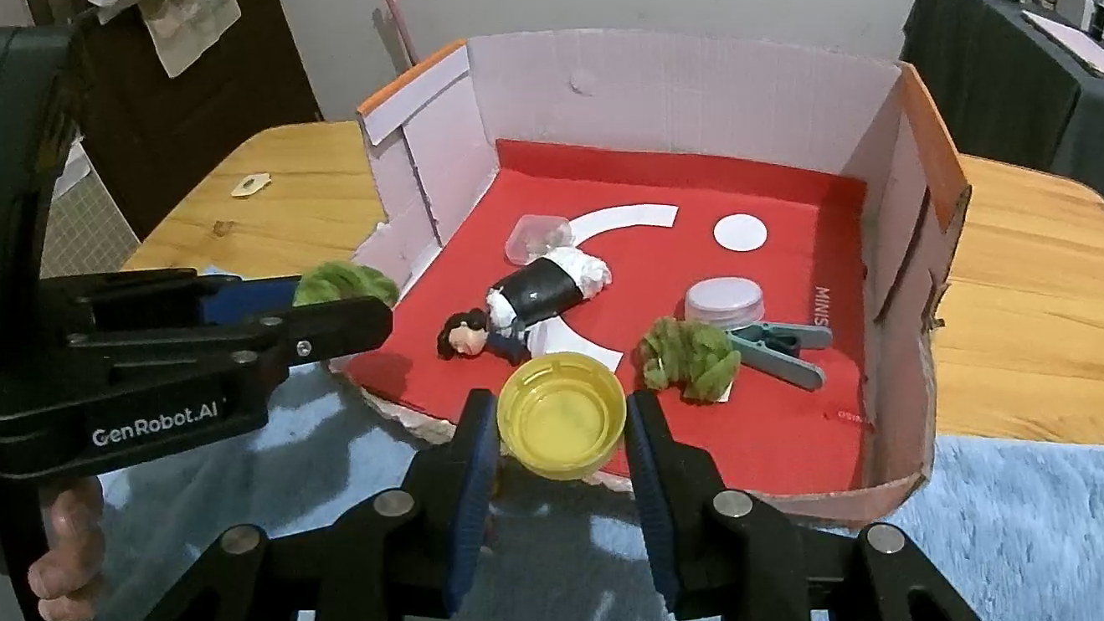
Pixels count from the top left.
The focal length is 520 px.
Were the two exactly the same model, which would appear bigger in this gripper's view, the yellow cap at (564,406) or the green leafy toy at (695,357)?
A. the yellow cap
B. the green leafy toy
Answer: A
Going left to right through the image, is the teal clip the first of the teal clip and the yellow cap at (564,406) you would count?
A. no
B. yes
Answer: A
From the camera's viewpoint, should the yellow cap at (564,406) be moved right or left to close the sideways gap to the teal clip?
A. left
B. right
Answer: B
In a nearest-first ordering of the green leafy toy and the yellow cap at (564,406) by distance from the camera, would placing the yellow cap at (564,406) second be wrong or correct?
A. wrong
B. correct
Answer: A
